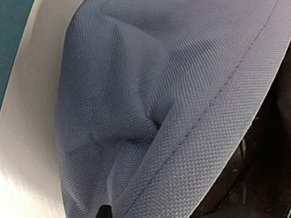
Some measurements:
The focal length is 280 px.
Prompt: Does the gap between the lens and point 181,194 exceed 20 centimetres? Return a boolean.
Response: False

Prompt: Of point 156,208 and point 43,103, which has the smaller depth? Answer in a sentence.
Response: Checking point 156,208 against point 43,103, the one with less depth is point 156,208.

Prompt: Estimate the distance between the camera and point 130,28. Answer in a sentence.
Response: The distance between the lens and point 130,28 is 12.9 centimetres.

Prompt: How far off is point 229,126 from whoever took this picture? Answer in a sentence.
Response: The scene depth at point 229,126 is 9.0 centimetres.

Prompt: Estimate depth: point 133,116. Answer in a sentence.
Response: By my estimate, point 133,116 is 10.8 centimetres from the camera.

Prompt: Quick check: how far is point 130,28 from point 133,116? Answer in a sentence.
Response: A string stretched from point 130,28 to point 133,116 would measure 4.6 centimetres.

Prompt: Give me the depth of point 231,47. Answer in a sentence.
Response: The distance from the camera to point 231,47 is 10.5 centimetres.

